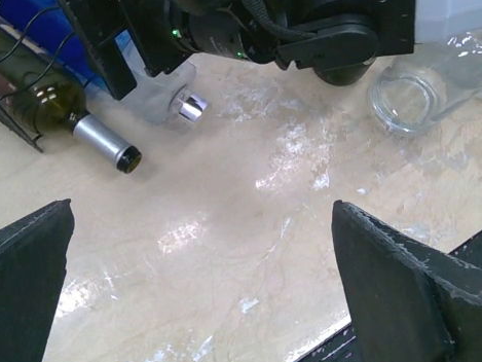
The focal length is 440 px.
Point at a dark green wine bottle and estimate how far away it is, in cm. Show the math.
Location: (44, 105)
Edge pixels: (5, 108), (42, 59)
Size in the image = √((42 − 5)² + (108 − 59)²) = 61 px
Actual size ≈ 6.1 cm
Depth = focal length × actual size ÷ size in the image = 440 × 6.1 ÷ 61 = 44.0 cm
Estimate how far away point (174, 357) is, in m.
0.428
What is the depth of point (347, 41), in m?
0.243
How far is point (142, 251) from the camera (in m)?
0.461
